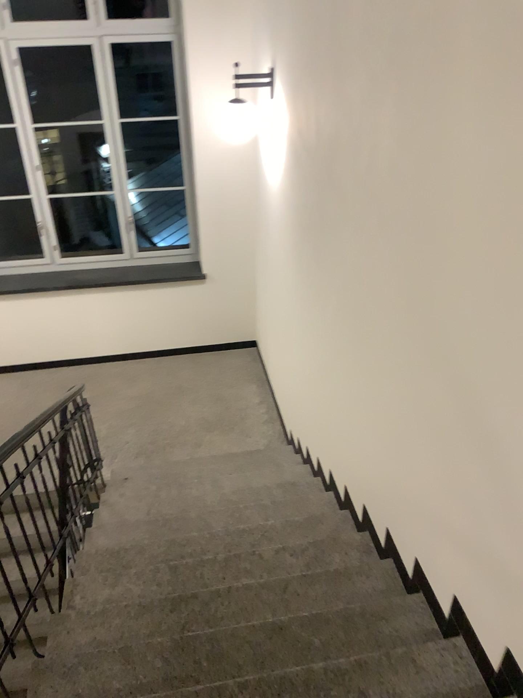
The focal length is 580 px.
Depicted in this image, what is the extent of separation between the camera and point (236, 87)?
4395 mm

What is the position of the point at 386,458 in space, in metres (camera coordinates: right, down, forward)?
(0.59, 0.54, 2.69)

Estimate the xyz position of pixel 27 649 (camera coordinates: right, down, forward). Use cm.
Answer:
(-95, 125, 236)

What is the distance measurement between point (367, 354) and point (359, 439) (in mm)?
519

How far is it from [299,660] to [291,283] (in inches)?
106

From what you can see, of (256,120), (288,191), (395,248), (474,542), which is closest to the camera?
(474,542)

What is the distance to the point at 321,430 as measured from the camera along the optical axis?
152 inches

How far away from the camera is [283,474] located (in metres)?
4.23

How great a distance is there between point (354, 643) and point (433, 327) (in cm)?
120

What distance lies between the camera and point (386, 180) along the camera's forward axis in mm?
2332

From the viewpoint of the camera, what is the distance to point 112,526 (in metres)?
3.50

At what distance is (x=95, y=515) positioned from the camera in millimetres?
3709

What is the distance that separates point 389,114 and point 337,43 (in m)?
0.72

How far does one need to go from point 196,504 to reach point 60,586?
120cm

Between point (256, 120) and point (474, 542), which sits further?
point (256, 120)

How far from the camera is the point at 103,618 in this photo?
2.47 m

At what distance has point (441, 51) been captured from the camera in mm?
1793

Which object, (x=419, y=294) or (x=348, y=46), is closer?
(x=419, y=294)

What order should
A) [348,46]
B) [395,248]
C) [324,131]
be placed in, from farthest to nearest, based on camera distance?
[324,131]
[348,46]
[395,248]

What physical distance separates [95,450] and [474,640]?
2538 mm

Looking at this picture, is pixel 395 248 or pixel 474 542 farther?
pixel 395 248

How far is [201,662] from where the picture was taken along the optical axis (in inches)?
84.4

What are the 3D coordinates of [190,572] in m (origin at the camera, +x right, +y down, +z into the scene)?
(-0.34, 1.12, 2.82)
